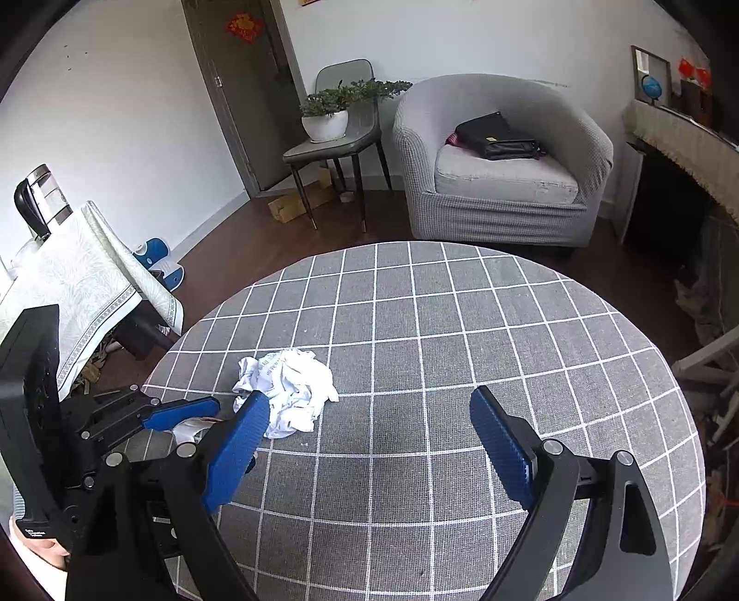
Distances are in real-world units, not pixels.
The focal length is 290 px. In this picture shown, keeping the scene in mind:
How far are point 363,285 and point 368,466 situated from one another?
0.150 m

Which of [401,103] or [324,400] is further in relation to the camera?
[401,103]

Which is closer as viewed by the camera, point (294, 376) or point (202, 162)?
point (294, 376)

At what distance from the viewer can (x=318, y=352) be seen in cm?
20.6

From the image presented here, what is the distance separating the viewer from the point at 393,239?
3.993 ft

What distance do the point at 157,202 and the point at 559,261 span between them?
2.312 metres

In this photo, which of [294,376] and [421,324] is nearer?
[294,376]

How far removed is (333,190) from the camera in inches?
64.56

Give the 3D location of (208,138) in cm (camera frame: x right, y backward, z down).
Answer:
(-121.9, -160.2, -131.0)

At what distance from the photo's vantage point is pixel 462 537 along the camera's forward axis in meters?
0.103

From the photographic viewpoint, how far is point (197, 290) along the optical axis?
132.9cm

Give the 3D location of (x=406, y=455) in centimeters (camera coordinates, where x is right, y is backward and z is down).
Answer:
(2.1, -14.3, 8.0)

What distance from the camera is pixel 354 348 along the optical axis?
0.202 metres

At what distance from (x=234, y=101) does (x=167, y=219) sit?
3.549 ft

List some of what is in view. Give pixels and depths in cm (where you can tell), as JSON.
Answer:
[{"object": "grey armchair", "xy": [499, 185], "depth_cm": 73.3}, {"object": "cloth-covered side table", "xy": [69, 286]}, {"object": "potted plant", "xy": [331, 118], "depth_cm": 105.3}, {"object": "black bag", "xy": [499, 136], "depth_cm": 82.9}]

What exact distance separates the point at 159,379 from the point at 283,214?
1514 mm

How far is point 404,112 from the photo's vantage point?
0.718 metres

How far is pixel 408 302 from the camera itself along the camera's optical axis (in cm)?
22.2
